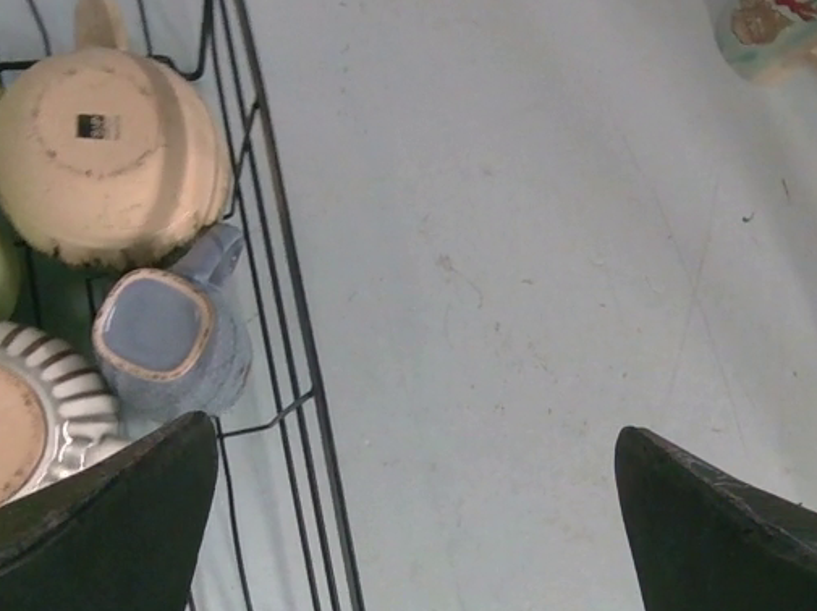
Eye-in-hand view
> Reading the picture upward from its lower edge, which comes last, the grey-blue cup seen at (x=170, y=335) or the tan cup seen at (x=109, y=155)? Format: JSON
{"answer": "the tan cup"}
> Which half of the picture (left or right) would you mask so that the grey-blue cup seen at (x=170, y=335) disappears? Format: JSON
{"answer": "left"}
> If you swept your eyes down from the top edge of the picture, which of the grey-blue cup seen at (x=170, y=335) or the tan cup seen at (x=109, y=155) would you come to first? Format: JSON
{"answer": "the tan cup"}
> Seen from the wrist camera, if the grey-blue cup seen at (x=170, y=335) were carried over to a box held by the gripper, which way would the grey-blue cup seen at (x=170, y=335) move, left or right? Format: JSON
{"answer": "right"}
